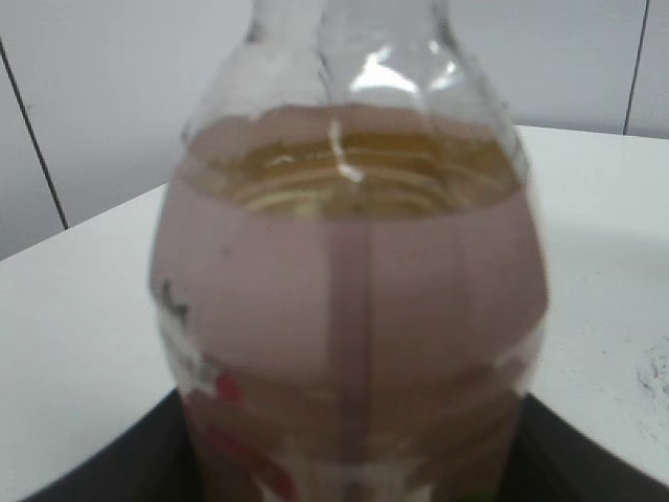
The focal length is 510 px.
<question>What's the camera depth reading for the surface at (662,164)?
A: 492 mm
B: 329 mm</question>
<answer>A</answer>
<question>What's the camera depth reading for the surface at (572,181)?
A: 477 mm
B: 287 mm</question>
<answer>A</answer>
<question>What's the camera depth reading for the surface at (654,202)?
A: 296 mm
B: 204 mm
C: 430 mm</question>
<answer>C</answer>
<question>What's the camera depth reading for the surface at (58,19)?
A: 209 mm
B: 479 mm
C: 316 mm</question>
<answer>B</answer>
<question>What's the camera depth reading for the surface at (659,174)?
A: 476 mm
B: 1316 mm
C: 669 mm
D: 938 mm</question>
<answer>A</answer>
